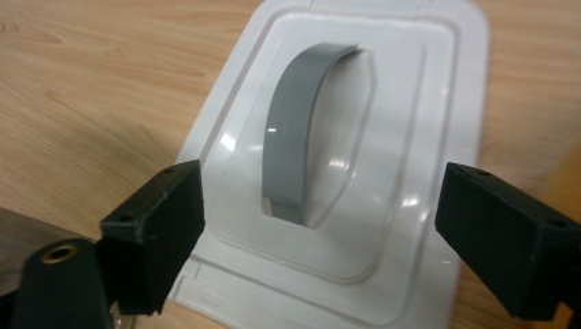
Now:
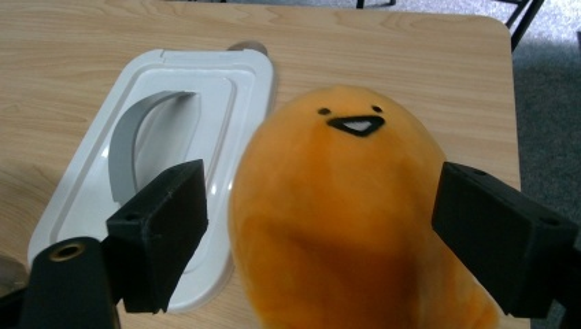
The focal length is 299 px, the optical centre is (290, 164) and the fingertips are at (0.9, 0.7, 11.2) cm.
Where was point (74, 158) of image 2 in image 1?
[196, 123]
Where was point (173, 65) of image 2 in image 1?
[324, 9]
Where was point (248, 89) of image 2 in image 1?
[445, 52]
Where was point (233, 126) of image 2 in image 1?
[426, 106]
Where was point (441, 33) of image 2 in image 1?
out of view
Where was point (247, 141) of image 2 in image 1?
[457, 134]
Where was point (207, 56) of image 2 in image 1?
[376, 1]
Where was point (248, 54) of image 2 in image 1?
[441, 1]
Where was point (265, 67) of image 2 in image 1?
[472, 22]
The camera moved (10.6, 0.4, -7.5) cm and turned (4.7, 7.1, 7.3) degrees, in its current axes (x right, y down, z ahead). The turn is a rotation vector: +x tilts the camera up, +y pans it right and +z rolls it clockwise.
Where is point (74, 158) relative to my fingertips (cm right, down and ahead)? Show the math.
In image 1: (196, 123)
Lens distortion: small
Without the rotation = (196, 123) rotated by (-4.7, -7.1, -7.3) degrees = (151, 162)
Parallax in x = 151 - 74 = 77 px
Pixels from centre = 151 - 290 = -139 px
Depth = (focal length * move right - pixels from centre * move ahead) / parallax = (299 * 10.6 - (-139) * (-7.5)) / 77 = (3169.4 - 1042.5) / 77 = 2126.9 / 77 = 27.6 cm
Right of the camera ≈ -20.1 cm
Down from the camera ≈ -0.5 cm
Offset = (right, down, depth) - fingertips = (-20.1, -0.5, 27.6) - (0.9, 0.7, 11.2) = (-21.0, -1.2, 16.4) cm
Between the fingers? no
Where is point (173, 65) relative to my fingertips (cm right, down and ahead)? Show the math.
In image 1: (324, 9)
Lens distortion: small
Without the rotation = (324, 9) rotated by (-4.7, -7.1, -7.3) degrees = (269, 39)
Parallax in x = 269 - 173 = 96 px
Pixels from centre = 269 - 290 = -21 px
Depth = (focal length * move right - pixels from centre * move ahead) / parallax = (299 * 10.6 - (-21) * (-7.5)) / 96 = (3169.4 - 157.5) / 96 = 3011.9 / 96 = 31.4 cm
Right of the camera = (x - centre x) * depth / focal length = (173 - 290) * 31.4 / 299 = -12.3 cm
Down from the camera = (y - centre y) * depth / focal length = (65 - 164) * 31.4 / 299 = -10.4 cm
Offset = (right, down, depth) - fingertips = (-12.3, -10.4, 31.4) - (0.9, 0.7, 11.2) = (-13.2, -11.1, 20.2) cm
Between the fingers? no
